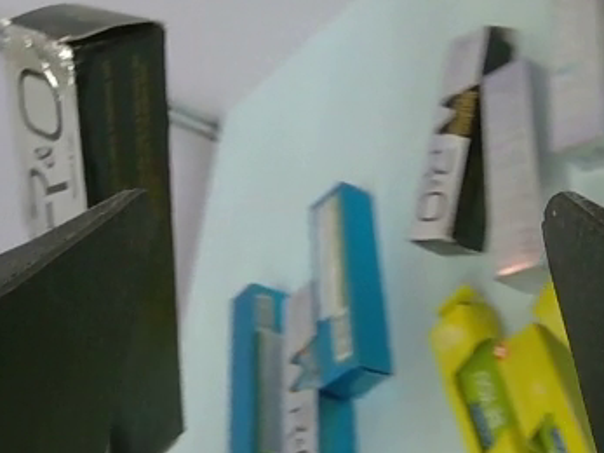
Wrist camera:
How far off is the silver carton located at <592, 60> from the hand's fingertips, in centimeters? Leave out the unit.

35.7

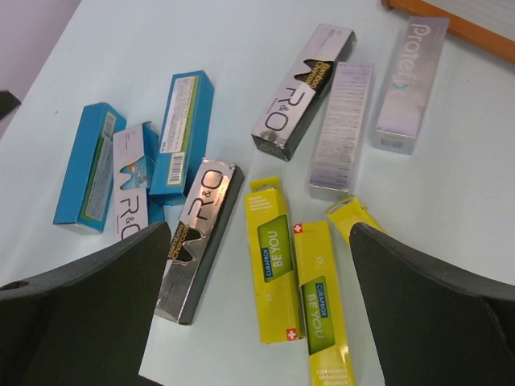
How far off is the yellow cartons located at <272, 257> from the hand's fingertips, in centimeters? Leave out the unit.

18.6

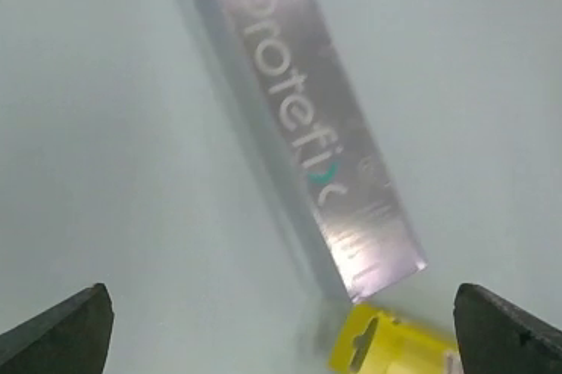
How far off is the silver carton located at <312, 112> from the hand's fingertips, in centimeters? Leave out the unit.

14.6

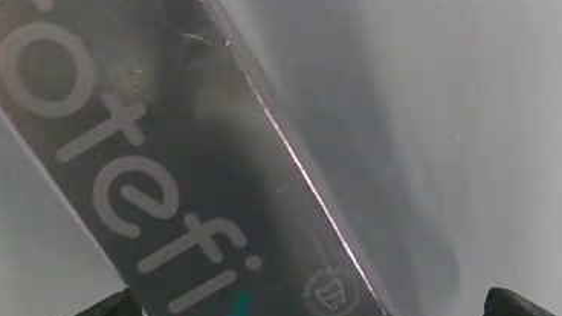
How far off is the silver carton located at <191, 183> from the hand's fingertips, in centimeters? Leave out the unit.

4.9

